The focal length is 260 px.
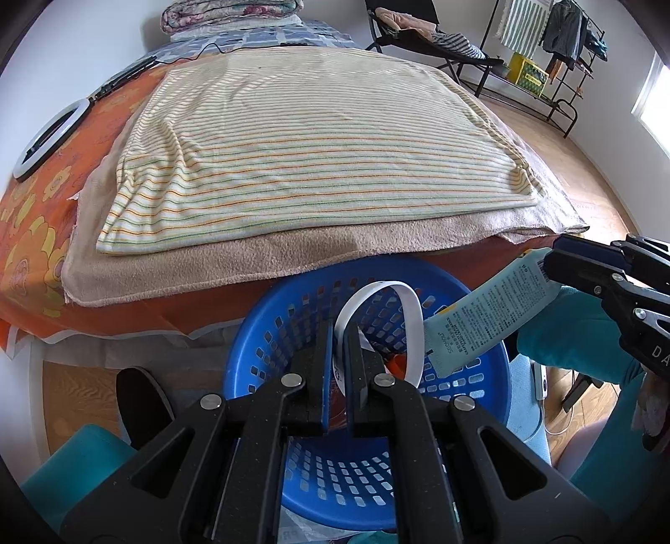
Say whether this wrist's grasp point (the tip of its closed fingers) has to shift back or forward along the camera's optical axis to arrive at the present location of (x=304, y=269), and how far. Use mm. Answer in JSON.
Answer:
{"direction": "forward", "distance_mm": 34}

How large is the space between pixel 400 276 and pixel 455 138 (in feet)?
0.624

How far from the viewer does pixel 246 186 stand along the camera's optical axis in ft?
0.595

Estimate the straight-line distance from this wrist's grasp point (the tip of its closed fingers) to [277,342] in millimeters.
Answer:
150

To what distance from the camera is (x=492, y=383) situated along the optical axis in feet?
0.641

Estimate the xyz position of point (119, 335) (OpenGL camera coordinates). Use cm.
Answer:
(-30.5, -10.2, -25.7)

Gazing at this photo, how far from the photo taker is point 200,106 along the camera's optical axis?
0.766 feet

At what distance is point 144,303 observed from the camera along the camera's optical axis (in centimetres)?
18.7

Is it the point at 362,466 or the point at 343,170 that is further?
the point at 362,466

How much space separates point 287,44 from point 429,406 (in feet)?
2.335

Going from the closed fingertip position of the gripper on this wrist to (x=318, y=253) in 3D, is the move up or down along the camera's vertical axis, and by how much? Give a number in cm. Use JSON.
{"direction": "up", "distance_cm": 4.2}

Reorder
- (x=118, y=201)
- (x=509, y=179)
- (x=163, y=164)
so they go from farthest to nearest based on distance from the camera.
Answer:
1. (x=509, y=179)
2. (x=163, y=164)
3. (x=118, y=201)

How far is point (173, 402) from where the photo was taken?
332 millimetres

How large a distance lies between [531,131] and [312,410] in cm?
214.3

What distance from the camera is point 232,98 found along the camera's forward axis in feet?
0.820

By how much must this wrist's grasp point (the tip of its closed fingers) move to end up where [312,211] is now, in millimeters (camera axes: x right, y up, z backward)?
(-16, 70, -44)

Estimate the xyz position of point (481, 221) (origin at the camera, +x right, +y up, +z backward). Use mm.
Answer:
(128, 37, -199)

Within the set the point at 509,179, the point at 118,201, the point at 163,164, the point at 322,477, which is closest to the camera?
the point at 118,201

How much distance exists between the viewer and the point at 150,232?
0.147 m

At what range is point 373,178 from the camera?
0.667 feet

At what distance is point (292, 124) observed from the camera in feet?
0.749

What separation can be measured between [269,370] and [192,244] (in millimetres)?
170

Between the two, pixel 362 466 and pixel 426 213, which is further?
pixel 362 466

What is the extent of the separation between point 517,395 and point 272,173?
60.1 centimetres

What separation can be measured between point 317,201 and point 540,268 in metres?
0.153

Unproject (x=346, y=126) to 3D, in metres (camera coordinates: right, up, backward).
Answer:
(0.010, 0.141, -0.237)
